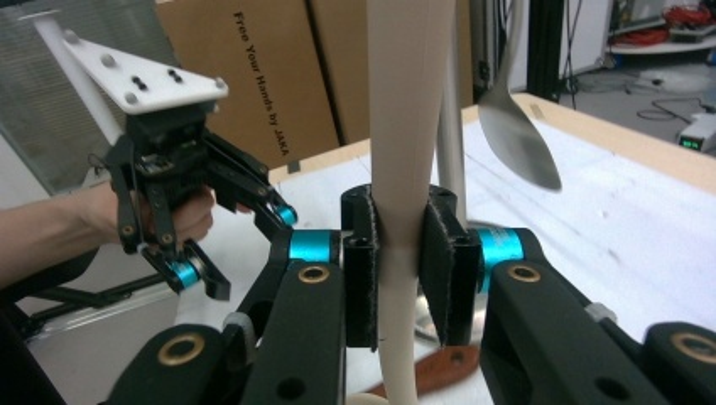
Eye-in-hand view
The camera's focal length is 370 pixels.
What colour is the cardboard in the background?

The cardboard is brown.

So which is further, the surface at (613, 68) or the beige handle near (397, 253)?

the surface at (613, 68)

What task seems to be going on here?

Hand-held grippers seem to be used to pick up and handle kitchen utensils over a table.

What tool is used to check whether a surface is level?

A spirit level

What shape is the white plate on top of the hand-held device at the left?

It is a flat plate that is roughly triangular.

